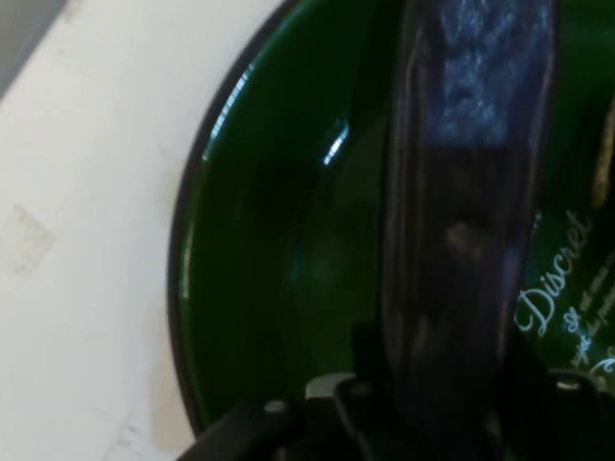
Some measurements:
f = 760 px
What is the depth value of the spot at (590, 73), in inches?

9.1

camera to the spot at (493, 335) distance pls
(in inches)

6.0

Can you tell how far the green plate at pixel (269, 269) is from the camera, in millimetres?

234

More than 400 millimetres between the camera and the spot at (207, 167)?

no

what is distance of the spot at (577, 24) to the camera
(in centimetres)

23.1

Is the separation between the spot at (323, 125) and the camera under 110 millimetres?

no

